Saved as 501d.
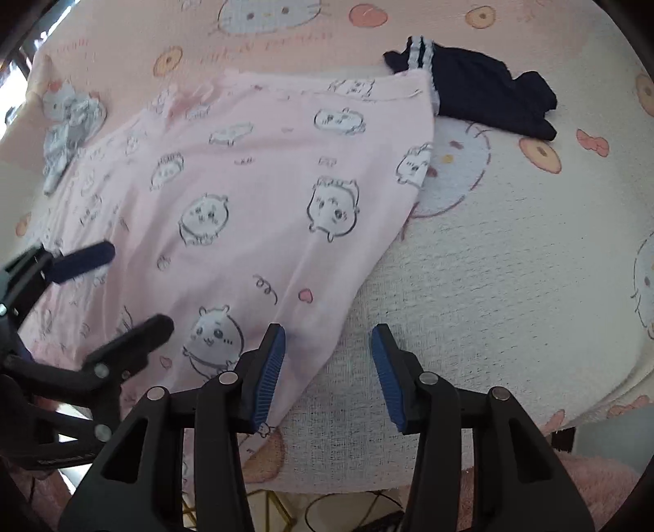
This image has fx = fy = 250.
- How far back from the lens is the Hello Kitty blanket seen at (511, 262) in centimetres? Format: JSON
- {"result_cm": 14.5}
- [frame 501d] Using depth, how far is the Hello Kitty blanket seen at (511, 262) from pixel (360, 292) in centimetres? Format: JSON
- {"result_cm": 11.5}
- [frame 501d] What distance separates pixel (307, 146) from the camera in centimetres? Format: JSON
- {"result_cm": 19.7}
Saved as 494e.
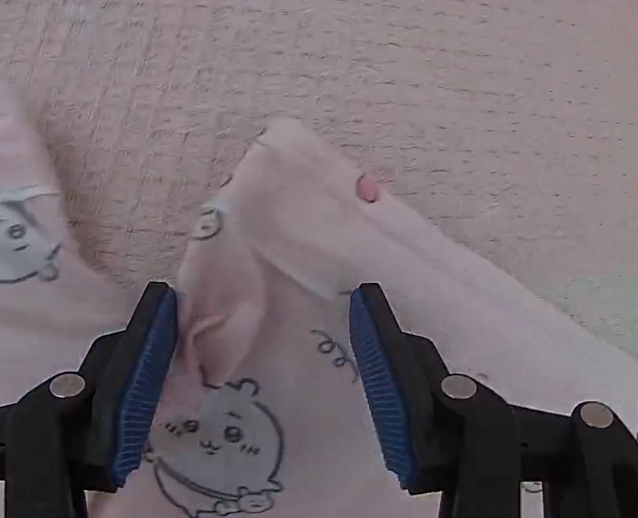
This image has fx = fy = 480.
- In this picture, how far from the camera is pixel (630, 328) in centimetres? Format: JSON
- {"result_cm": 15.7}
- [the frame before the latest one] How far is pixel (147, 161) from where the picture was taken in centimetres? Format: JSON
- {"result_cm": 22.1}
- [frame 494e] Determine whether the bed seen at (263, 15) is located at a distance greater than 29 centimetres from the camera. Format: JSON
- {"result": false}
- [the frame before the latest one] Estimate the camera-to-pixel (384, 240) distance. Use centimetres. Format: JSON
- {"result_cm": 15.8}
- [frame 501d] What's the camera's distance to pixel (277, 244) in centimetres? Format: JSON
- {"result_cm": 16.2}
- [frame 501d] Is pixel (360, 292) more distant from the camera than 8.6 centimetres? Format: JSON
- {"result": true}
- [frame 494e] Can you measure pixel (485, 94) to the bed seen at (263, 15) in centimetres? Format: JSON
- {"result_cm": 8.5}
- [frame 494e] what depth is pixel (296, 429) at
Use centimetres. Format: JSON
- {"result_cm": 12.7}
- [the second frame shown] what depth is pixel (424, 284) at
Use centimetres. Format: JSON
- {"result_cm": 13.9}
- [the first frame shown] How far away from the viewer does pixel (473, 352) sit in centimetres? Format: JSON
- {"result_cm": 12.8}
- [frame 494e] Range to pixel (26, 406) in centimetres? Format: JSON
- {"result_cm": 6.9}
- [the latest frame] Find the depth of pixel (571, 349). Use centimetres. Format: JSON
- {"result_cm": 14.7}
